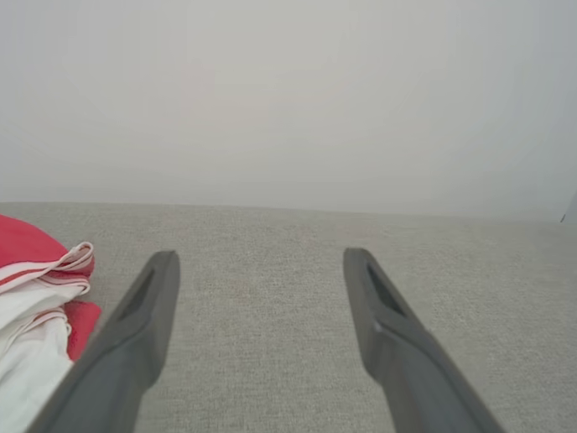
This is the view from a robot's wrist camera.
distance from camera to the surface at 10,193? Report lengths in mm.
The camera is 564 mm from the surface at 10,193.
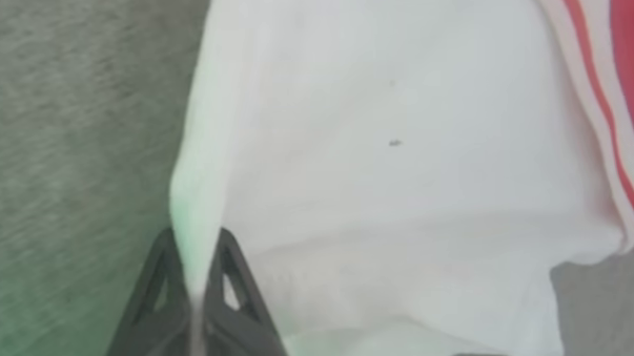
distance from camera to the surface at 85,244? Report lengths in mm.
The camera is 101 mm from the surface at 85,244.
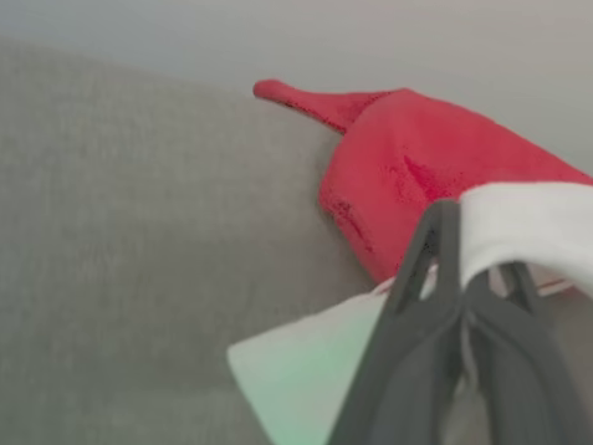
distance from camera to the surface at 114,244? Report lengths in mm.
The camera is 258 mm from the surface at 114,244.
